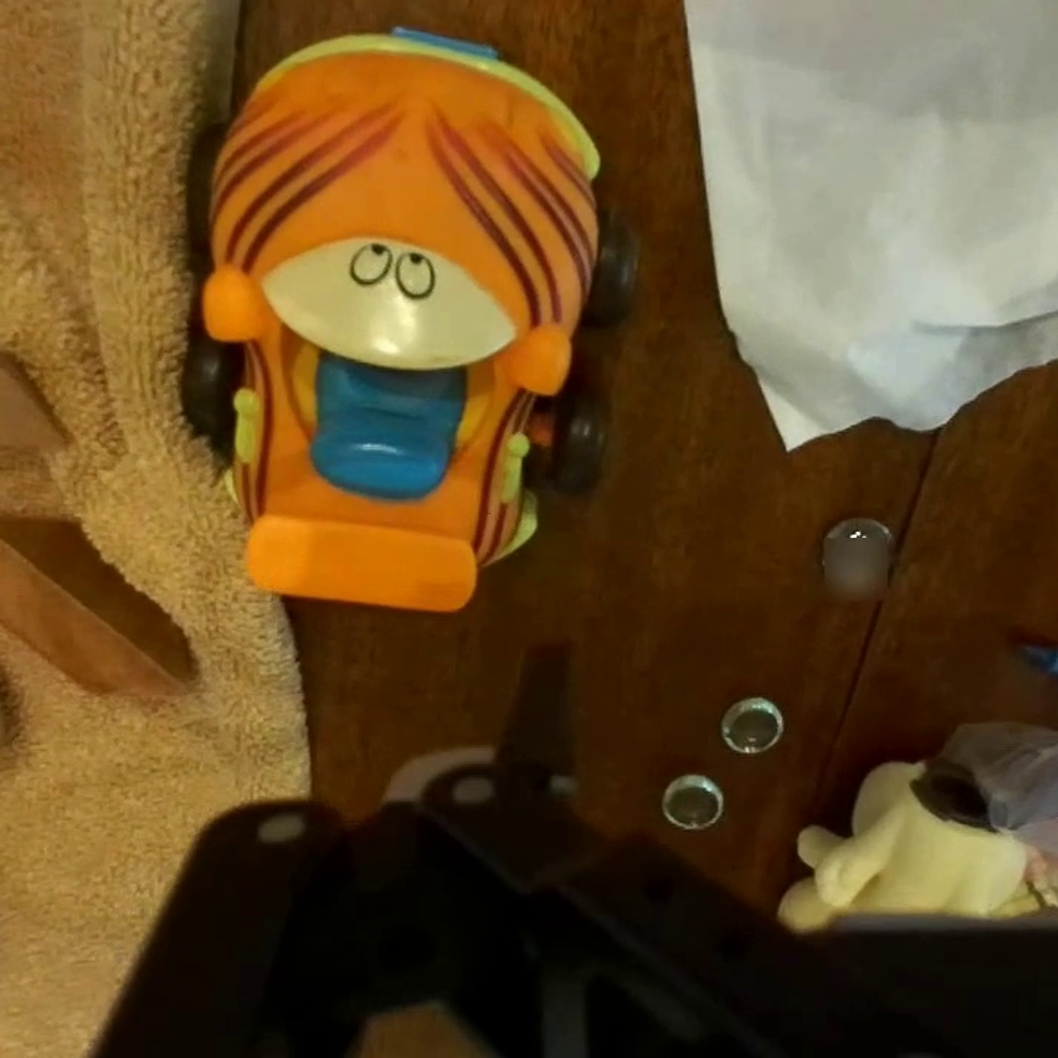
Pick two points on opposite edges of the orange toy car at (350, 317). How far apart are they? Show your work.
Real size: about 7.2 cm
Edges: (201, 310), (574, 330)
Apparent size = sqrt((574 - 201)^2 + (330 - 310)^2) = 374 px
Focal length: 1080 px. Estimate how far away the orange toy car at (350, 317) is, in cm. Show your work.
Distance from the camera = focal length * real size / apparent size = 1080 * 7.2 / 374 = 20.8 cm
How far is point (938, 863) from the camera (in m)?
0.302
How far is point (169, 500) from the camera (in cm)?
25.5
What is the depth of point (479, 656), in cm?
31.2
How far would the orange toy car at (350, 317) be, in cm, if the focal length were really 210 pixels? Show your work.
Distance from the camera = focal length * real size / apparent size = 210 * 7.2 / 374 = 4.0 cm
